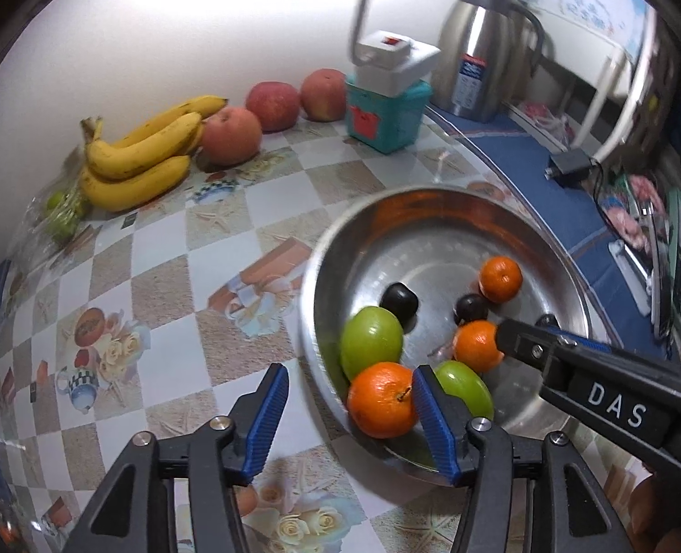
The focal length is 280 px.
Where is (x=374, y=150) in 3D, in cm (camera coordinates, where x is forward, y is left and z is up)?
(30.8, -4.0, 15.1)

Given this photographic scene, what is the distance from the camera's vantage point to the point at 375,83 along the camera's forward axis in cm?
21.9

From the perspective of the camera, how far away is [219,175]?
0.931 feet

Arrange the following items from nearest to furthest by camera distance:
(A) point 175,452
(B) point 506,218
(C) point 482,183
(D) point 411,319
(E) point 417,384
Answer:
(A) point 175,452 → (E) point 417,384 → (D) point 411,319 → (B) point 506,218 → (C) point 482,183

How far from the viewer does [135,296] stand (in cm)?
20.4

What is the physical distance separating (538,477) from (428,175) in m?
0.294

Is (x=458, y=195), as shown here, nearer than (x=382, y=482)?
No

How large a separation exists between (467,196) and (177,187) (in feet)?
1.025

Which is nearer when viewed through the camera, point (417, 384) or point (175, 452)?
point (175, 452)

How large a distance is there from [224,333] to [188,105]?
28.7 cm

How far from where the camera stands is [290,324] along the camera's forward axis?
0.196 m

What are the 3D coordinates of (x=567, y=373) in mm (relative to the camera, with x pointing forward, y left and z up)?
(61, -70, -28)

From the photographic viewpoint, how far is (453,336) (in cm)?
19.3

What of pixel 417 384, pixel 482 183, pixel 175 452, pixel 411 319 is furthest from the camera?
pixel 482 183

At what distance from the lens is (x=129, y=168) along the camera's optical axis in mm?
234

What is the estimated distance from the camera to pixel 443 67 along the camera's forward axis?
339 millimetres

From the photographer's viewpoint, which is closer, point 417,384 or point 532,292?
point 417,384

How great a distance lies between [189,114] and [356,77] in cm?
19.5

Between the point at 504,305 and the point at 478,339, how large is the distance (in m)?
0.070

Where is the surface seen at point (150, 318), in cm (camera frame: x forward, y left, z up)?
(19.5, 16.1, -3.3)

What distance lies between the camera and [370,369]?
0.133 m

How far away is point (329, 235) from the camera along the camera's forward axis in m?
0.197

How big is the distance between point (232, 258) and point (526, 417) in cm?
26.7
